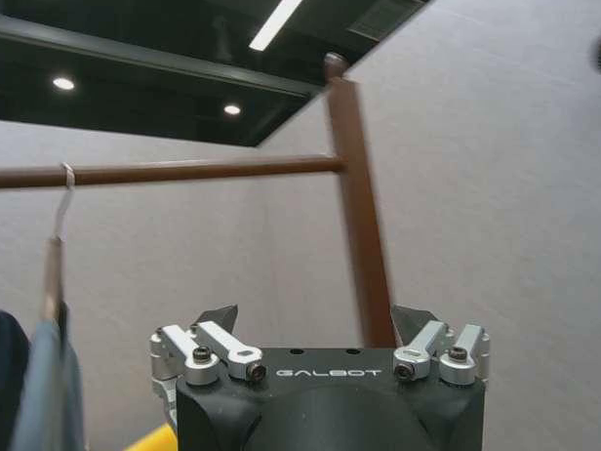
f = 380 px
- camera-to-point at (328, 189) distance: 46 inches
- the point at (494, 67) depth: 30 inches
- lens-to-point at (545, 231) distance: 27 inches
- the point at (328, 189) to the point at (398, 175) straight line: 11 inches
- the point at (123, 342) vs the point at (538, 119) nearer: the point at (538, 119)
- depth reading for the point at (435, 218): 34 inches
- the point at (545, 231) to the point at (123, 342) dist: 46 inches
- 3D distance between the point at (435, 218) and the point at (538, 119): 11 inches
